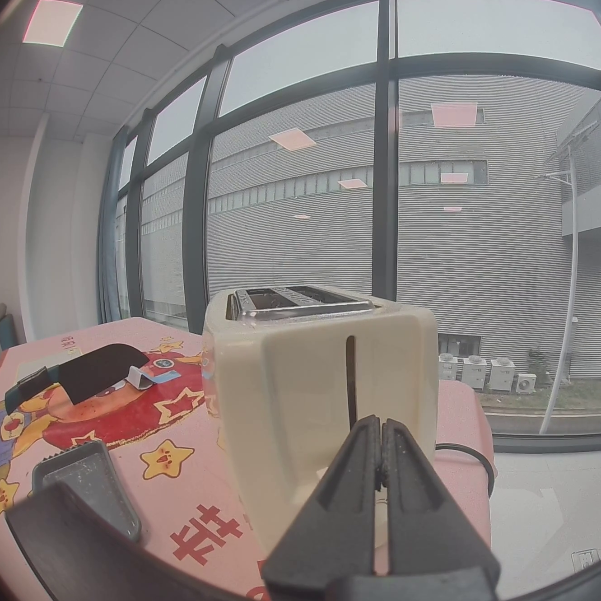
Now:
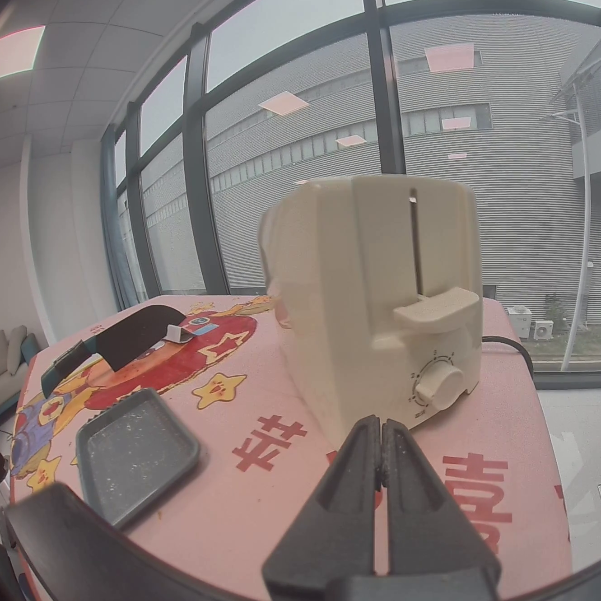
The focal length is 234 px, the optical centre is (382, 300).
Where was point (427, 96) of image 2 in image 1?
[428, 149]
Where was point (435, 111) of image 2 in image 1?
[435, 163]
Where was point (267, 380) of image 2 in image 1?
[213, 459]
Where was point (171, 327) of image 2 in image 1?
[133, 369]
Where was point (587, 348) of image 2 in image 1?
[570, 402]
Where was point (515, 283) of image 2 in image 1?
[500, 336]
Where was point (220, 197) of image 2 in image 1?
[216, 219]
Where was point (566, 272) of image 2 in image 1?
[551, 327]
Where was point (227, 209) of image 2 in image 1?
[219, 233]
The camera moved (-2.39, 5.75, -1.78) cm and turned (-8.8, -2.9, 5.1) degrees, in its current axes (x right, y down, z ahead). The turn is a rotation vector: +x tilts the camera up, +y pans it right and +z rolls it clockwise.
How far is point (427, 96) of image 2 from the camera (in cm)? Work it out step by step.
In image 1: (428, 149)
Lens distortion: too large to triangulate
Depth ≈ 84.1 cm
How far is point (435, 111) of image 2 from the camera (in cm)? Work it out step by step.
In image 1: (435, 163)
Lens distortion: too large to triangulate
Depth ≈ 85.6 cm
